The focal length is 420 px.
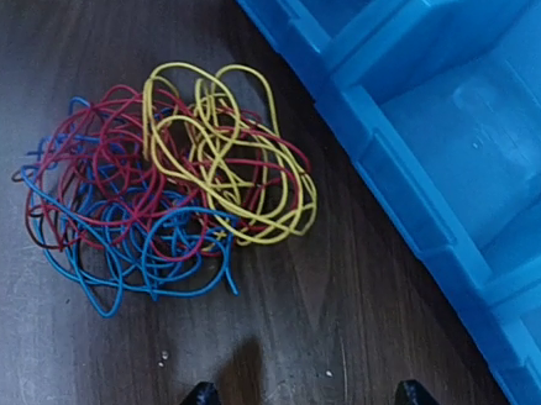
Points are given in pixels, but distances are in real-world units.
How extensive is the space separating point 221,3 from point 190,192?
0.17 metres

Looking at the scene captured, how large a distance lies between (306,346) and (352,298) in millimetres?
39

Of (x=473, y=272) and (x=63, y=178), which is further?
(x=63, y=178)

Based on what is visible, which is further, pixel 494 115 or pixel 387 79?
pixel 494 115

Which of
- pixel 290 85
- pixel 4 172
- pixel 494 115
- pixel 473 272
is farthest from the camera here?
pixel 494 115

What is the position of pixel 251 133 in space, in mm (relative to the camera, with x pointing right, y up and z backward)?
(-11, 38, -231)

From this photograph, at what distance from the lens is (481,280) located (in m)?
0.20

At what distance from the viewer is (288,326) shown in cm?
22.6

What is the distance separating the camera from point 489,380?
23.6 centimetres

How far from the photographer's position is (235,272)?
0.757ft

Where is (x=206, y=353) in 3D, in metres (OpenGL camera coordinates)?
(-0.034, -0.081, -0.213)

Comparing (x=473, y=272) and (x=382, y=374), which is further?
(x=382, y=374)

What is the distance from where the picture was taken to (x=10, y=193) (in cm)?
21.7

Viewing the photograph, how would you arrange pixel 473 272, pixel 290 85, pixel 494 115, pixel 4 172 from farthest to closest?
pixel 494 115
pixel 290 85
pixel 4 172
pixel 473 272

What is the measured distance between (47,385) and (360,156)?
0.21m

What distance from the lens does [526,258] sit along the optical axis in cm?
18.3

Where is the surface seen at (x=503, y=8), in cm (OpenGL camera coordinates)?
(16.2, 13.6, -24.0)

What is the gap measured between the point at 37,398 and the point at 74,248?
86 mm

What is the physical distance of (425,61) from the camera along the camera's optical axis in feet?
0.82

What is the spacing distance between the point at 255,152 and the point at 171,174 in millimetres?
58

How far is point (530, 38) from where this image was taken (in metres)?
0.30

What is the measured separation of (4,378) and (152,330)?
0.300 ft

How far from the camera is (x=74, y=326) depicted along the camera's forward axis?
0.20 m
